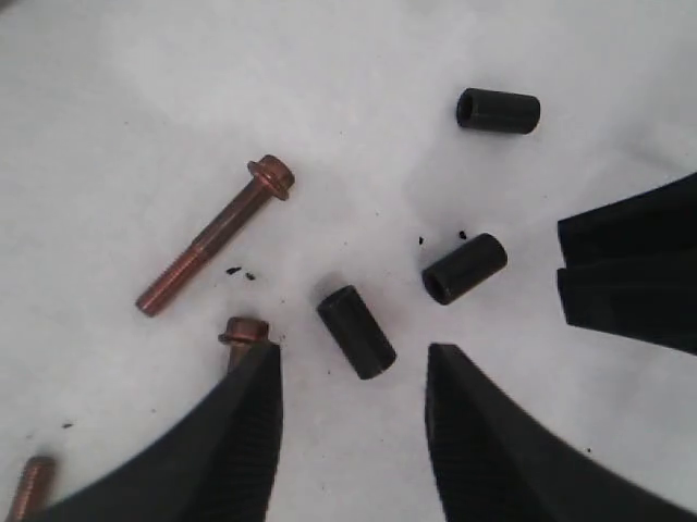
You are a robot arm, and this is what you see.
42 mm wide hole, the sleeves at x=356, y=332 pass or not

yes

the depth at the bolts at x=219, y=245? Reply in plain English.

The z-distance from the camera to the bolts at x=219, y=245 is 200 mm.

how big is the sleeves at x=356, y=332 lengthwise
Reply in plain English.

The actual length of the sleeves at x=356, y=332 is close to 36 mm.

